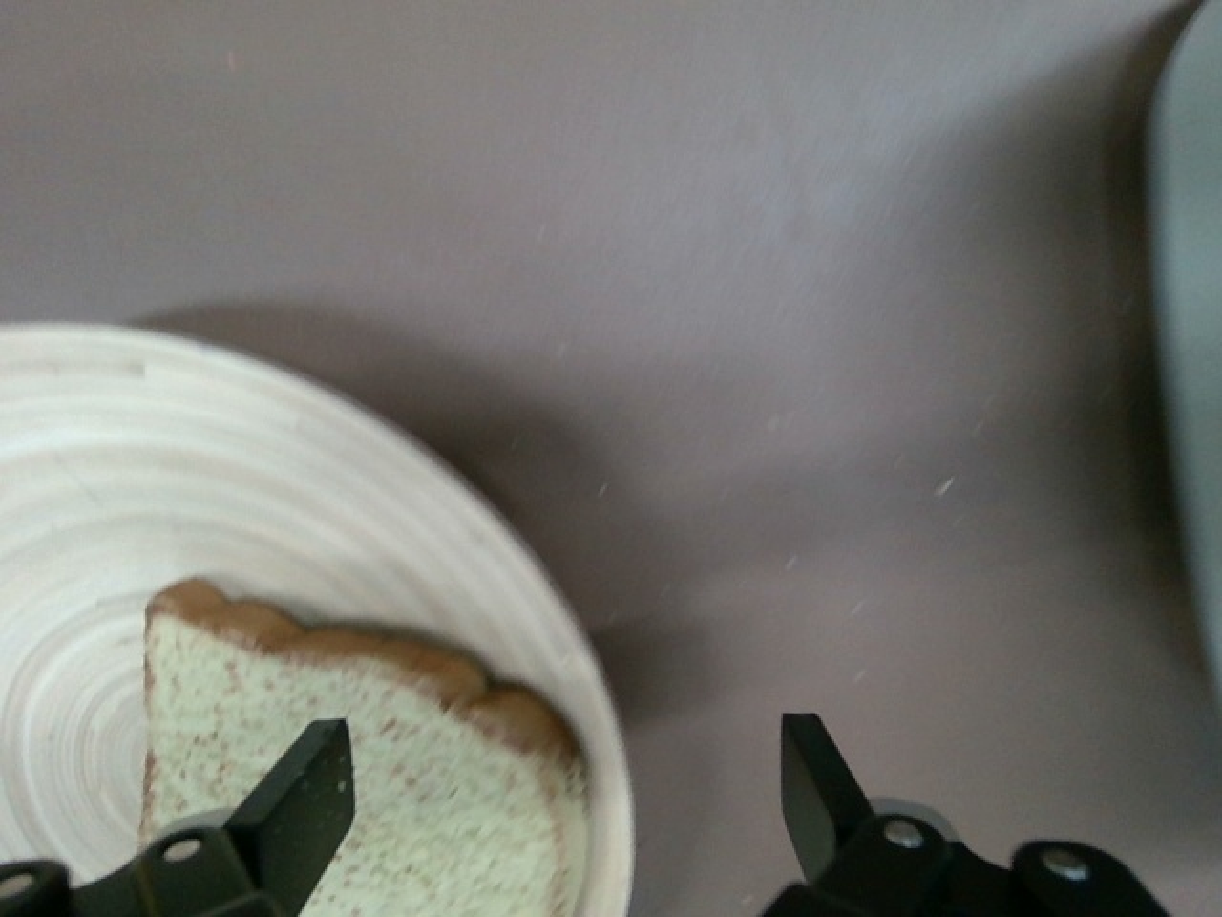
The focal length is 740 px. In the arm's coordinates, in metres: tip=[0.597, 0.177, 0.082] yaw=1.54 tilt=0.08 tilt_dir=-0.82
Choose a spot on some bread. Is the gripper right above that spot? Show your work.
Bread: pixel (472, 822)
Going straight down, the gripper lands at: (583, 651)
Gap right in the picture ~ -0.032 m
Gap up in the picture ~ -0.050 m
Picture right, in the arm's axes = (cos(yaw), sin(yaw)) = (cos(1.54), sin(1.54)) = (0.031, 1.000)
Picture up, in the arm's axes = (-sin(yaw), cos(yaw)) = (-1.000, 0.031)
Move = gap right * picture right + gap up * picture up = -0.032 * (0.031, 1.000) + (-0.050) * (-1.000, 0.031) = (0.049, -0.034) m
Target = tip + move = (0.597, 0.177) + (0.049, -0.034) = (0.646, 0.143) m
Length of the move = sqrt(0.049**2 + (-0.034)**2) = 0.060 m
Lined up (within 0.02 m)? 0.060 >= 0.02, so no
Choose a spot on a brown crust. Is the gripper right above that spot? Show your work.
Brown crust: pixel (510, 715)
Going straight down, the gripper lands at: (583, 651)
Gap right in the picture ~ -0.020 m
Gap up in the picture ~ -0.018 m
Picture right, in the arm's axes = (cos(yaw), sin(yaw)) = (cos(1.54), sin(1.54)) = (0.031, 1.000)
Picture up, in the arm's axes = (-sin(yaw), cos(yaw)) = (-1.000, 0.031)
Move = gap right * picture right + gap up * picture up = -0.020 * (0.031, 1.000) + (-0.018) * (-1.000, 0.031) = (0.017, -0.021) m
Target = tip + move = (0.597, 0.177) + (0.017, -0.021) = (0.614, 0.156) m
Length of the move = sqrt(0.017**2 + (-0.021)**2) = 0.027 m
Lined up (within 0.02 m)? 0.027 >= 0.02, so no
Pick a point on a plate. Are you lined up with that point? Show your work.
Plate: pixel (163, 459)
Going straight down, the gripper lands at: (583, 651)
Gap right in the picture ~ -0.121 m
Gap up in the picture ~ 0.053 m
Picture right, in the arm's axes = (cos(yaw), sin(yaw)) = (cos(1.54), sin(1.54)) = (0.031, 1.000)
Picture up, in the arm's axes = (-sin(yaw), cos(yaw)) = (-1.000, 0.031)
Move = gap right * picture right + gap up * picture up = -0.121 * (0.031, 1.000) + 0.053 * (-1.000, 0.031) = (-0.057, -0.119) m
Target = tip + move = (0.597, 0.177) + (-0.057, -0.119) = (0.540, 0.058) m
Length of the move = sqrt((-0.057)**2 + (-0.119)**2) = 0.132 m
Lined up (within 0.02 m)? 0.132 >= 0.02, so no
